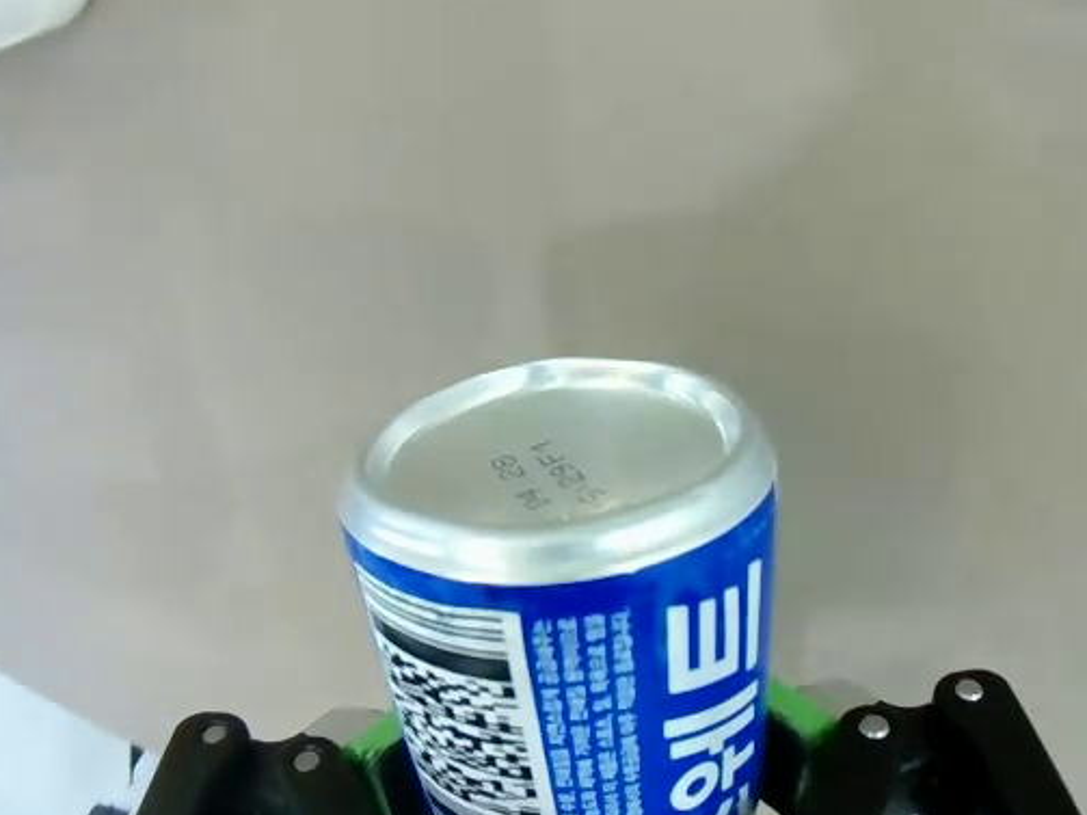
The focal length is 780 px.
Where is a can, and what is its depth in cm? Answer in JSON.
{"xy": [558, 522], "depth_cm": 7.5}
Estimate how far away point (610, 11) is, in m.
0.128
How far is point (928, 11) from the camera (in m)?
0.114
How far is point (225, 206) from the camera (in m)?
0.167
